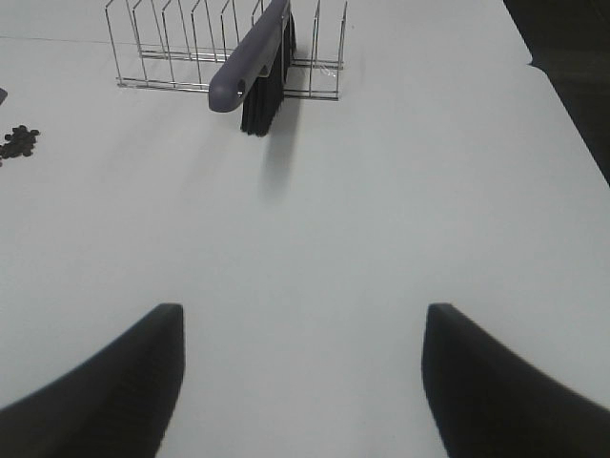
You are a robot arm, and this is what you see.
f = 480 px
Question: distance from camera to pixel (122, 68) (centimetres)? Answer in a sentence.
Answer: Along the camera's viewing axis, pixel (122, 68) is 68.2 cm out.

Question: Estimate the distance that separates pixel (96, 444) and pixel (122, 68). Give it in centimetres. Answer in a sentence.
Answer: The 3D distance between pixel (96, 444) and pixel (122, 68) comes to 69.6 cm.

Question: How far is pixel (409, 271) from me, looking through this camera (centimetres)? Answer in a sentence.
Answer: Along the camera's viewing axis, pixel (409, 271) is 44.4 cm out.

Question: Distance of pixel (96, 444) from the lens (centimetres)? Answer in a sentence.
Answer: The z-distance from the camera to pixel (96, 444) is 6.9 cm.

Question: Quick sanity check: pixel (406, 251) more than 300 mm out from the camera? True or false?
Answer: true

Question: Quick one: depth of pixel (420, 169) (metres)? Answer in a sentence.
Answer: From the viewpoint of this photo, pixel (420, 169) is 0.547 m away.

